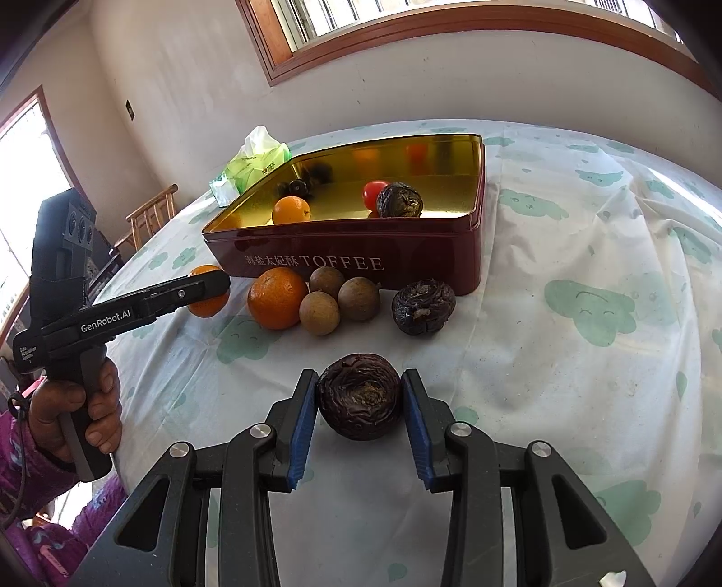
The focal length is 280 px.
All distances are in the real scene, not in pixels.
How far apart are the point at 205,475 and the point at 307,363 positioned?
0.10 meters

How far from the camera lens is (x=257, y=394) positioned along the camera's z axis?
0.15m

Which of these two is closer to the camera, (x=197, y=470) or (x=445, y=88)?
(x=197, y=470)

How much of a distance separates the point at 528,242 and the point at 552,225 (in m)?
0.04

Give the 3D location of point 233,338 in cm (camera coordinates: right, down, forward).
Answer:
(-9.2, 2.3, 18.6)

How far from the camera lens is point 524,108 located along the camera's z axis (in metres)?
0.42

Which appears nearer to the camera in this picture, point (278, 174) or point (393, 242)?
point (393, 242)

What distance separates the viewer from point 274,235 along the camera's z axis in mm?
178

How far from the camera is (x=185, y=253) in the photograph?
1.135 feet

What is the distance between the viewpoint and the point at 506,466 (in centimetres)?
6.4

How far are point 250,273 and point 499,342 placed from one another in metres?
0.20

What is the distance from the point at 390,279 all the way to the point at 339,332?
1.74 inches

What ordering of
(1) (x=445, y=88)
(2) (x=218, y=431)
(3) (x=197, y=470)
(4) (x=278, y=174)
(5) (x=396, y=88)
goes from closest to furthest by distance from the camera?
(3) (x=197, y=470) < (2) (x=218, y=431) < (4) (x=278, y=174) < (1) (x=445, y=88) < (5) (x=396, y=88)

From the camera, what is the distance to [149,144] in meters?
1.52

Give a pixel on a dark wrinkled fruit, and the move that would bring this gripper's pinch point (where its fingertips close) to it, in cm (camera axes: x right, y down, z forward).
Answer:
(359, 402), offset (-0.1, 0.1, -2.5)

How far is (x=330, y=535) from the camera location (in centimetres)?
8.6

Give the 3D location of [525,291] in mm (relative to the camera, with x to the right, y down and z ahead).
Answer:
(96, -9, 140)

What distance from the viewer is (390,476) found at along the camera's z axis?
3.90 inches
